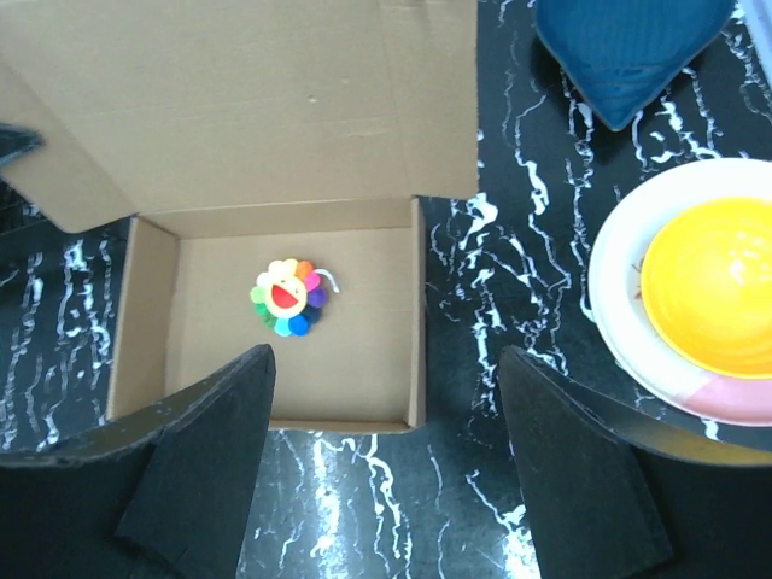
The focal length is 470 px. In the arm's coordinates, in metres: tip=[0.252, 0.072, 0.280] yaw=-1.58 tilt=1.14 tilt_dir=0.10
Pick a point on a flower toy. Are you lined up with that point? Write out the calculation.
Flower toy: pixel (287, 298)
Going straight down, the gripper lands at: (464, 394)
Gap right in the picture ≈ -0.153 m
Gap up in the picture ≈ 0.088 m
Picture right, in the arm's axes = (cos(yaw), sin(yaw)) = (cos(-1.58), sin(-1.58)) = (-0.009, -1.000)
Picture up, in the arm's axes = (-sin(yaw), cos(yaw)) = (1.000, -0.009)
Move = gap right × picture right + gap up × picture up = -0.153 × (-0.009, -1.000) + 0.088 × (1.000, -0.009) = (0.089, 0.152) m
Goal = tip + move = (0.252, 0.072) + (0.089, 0.152) = (0.341, 0.224) m
Distance to move = √(0.089² + 0.152²) = 0.176 m
Lined up (within 0.02 m)? 0.176 ≥ 0.02, so no
